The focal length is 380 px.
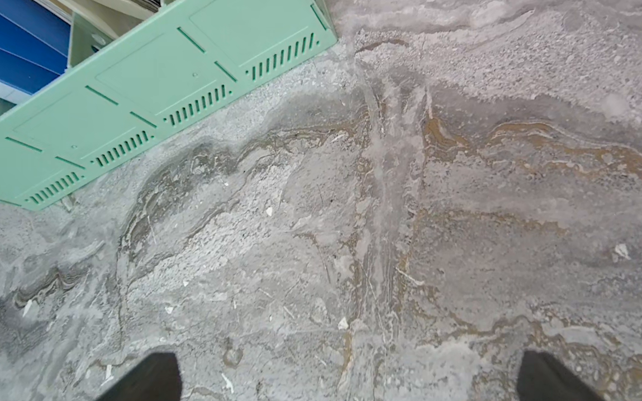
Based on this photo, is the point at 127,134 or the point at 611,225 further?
the point at 127,134

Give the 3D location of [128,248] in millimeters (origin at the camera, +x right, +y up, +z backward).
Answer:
(-151, -33, -319)

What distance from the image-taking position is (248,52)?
0.269m

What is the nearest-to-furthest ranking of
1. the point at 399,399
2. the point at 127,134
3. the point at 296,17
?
1. the point at 399,399
2. the point at 296,17
3. the point at 127,134

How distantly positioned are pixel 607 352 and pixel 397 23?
0.220 metres

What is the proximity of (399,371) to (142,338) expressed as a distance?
0.185 m

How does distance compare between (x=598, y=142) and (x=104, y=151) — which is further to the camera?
(x=104, y=151)

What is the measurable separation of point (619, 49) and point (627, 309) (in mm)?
129

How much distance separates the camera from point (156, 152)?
335 mm

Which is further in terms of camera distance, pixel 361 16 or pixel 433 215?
pixel 361 16

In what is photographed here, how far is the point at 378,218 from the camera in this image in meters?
0.229

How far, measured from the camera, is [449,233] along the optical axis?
0.207 m

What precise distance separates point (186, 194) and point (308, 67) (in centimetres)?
13.3

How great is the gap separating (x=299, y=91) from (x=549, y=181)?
0.591 feet

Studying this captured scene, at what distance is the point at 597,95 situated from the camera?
188mm

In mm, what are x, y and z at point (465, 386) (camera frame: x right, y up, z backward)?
(71, -83, -187)

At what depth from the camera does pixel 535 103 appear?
7.96 inches

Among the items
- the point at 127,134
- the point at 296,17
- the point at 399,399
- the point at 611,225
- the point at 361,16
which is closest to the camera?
the point at 611,225

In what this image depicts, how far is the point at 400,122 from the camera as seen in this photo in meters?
0.238

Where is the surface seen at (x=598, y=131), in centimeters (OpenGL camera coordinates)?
(14.7, 3.4, -18.4)

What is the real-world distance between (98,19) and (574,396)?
1.134ft

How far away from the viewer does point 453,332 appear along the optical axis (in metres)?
0.194

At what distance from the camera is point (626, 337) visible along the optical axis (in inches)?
6.36
